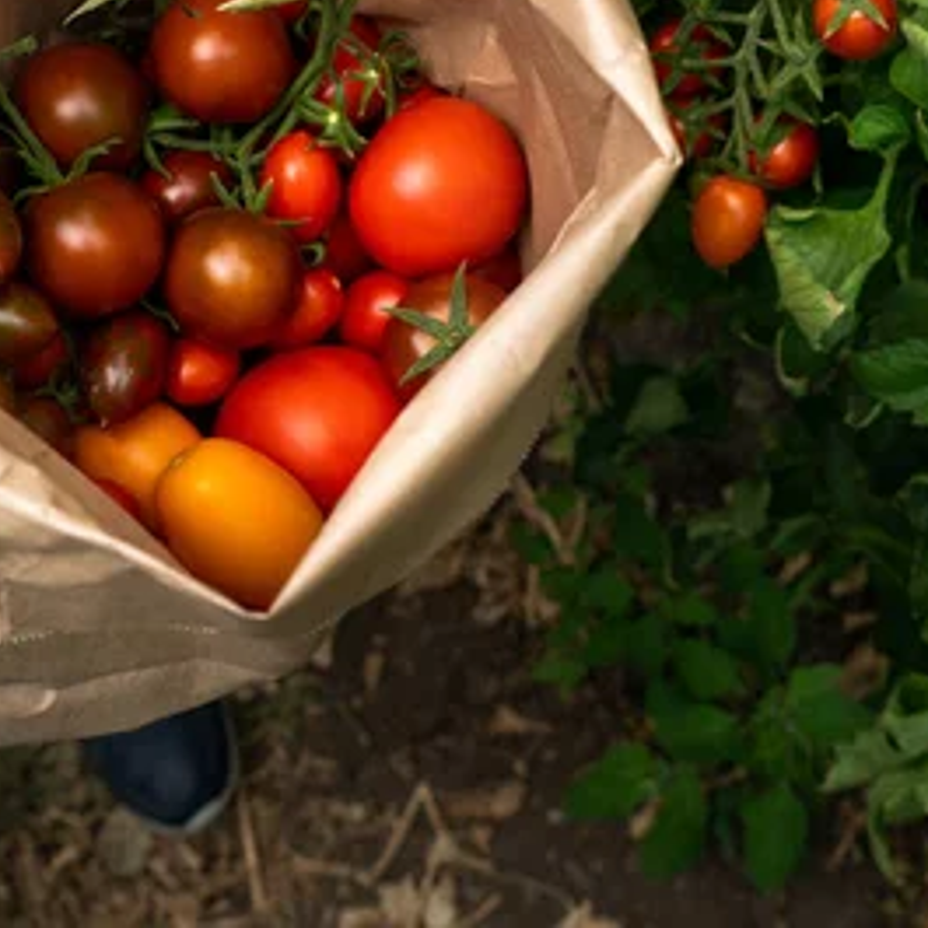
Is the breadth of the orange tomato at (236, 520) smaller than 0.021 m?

No.

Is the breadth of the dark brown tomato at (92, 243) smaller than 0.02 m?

No.

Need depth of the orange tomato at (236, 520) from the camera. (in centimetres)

About 90.2 cm.

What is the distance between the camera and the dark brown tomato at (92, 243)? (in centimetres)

About 95.4 cm.

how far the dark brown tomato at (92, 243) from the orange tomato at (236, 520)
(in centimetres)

About 11.6 cm.

